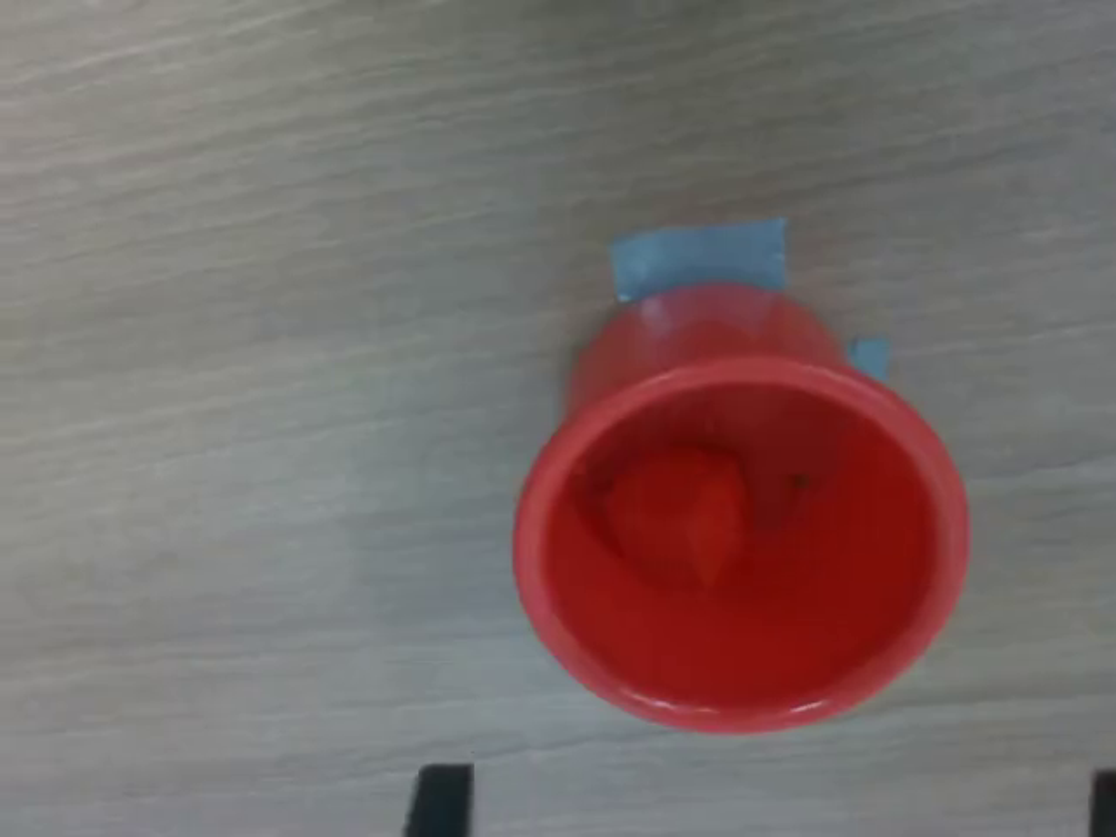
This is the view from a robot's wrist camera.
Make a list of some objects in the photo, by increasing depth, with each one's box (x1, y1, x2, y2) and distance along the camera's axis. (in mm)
- blue tape: [610, 218, 786, 302]; 274 mm
- red cup: [514, 284, 968, 732]; 279 mm
- blue tape: [847, 338, 891, 382]; 282 mm

